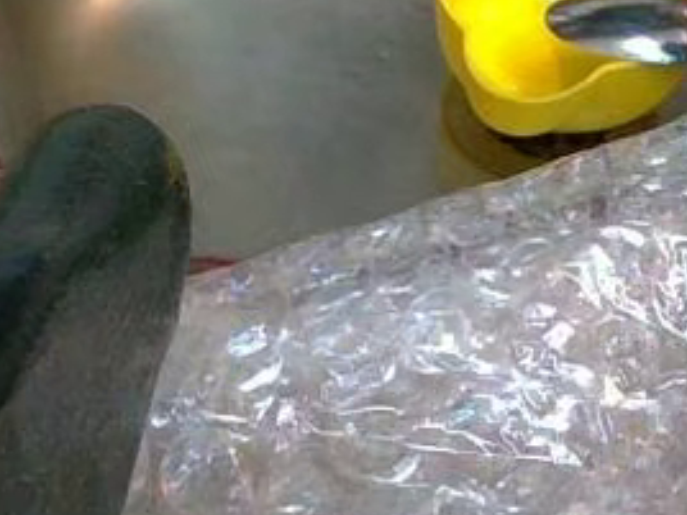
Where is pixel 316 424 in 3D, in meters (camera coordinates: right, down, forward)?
(-0.003, 0.018, 0.118)

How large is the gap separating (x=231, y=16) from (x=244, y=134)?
0.069m

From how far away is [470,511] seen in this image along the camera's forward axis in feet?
0.366

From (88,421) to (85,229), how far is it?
0.015 meters

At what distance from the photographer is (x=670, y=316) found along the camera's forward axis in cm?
12.4

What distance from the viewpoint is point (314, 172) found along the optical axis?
0.382m

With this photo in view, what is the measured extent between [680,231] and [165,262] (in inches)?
2.77

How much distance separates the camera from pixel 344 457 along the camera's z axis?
4.56 inches

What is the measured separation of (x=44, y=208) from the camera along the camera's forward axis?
0.275 ft

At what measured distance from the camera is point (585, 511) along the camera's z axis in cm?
11.1

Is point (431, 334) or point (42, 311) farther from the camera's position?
point (431, 334)

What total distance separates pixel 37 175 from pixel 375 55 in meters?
0.343

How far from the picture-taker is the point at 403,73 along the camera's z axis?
0.415 m

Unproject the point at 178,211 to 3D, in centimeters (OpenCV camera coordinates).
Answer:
(-1.5, -0.4, 9.7)

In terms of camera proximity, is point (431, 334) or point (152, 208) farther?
point (431, 334)

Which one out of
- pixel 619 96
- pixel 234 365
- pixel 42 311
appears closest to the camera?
pixel 42 311

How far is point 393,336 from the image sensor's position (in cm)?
12.5

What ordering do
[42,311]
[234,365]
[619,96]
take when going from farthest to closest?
1. [619,96]
2. [234,365]
3. [42,311]

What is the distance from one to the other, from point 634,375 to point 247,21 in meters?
0.341

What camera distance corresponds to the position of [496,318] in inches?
4.94

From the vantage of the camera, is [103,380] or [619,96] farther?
[619,96]

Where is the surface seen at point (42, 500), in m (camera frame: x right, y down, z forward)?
(-0.020, 0.016, 0.074)

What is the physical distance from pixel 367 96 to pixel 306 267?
28.2cm
